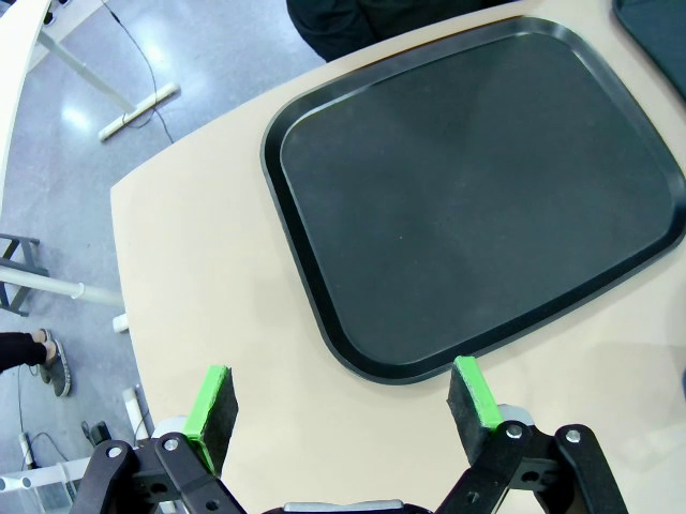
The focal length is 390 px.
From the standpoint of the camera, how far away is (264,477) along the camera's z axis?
28.0cm

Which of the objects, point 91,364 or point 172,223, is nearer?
point 172,223

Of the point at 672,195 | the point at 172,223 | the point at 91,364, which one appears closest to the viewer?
the point at 672,195

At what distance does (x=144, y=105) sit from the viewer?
156.5cm

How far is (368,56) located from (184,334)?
315 mm

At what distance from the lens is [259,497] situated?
27.7 centimetres

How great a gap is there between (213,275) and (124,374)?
1313 mm

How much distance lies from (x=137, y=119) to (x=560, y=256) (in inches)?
74.66

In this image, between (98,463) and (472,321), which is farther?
(472,321)

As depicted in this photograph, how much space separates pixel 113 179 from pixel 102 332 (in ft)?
2.30

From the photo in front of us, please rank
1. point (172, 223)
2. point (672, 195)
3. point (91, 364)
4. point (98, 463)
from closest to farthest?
point (98, 463)
point (672, 195)
point (172, 223)
point (91, 364)

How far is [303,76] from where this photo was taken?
357 millimetres

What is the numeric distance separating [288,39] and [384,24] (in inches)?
50.33

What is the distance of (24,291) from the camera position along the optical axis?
59.15 inches

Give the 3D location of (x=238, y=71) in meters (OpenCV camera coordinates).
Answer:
(-0.453, -0.839, 1.508)

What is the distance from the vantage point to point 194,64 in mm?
1587

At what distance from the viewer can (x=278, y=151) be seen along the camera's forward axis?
0.33 meters

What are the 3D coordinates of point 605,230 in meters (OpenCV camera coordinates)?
(0.210, -0.026, 0.260)

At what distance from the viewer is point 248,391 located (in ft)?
0.98

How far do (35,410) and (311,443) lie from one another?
2.00 metres

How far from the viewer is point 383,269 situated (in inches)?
11.55

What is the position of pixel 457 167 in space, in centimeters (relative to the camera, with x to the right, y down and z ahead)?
(9.3, -7.8, 29.8)

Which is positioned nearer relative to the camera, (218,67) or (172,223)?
(172,223)
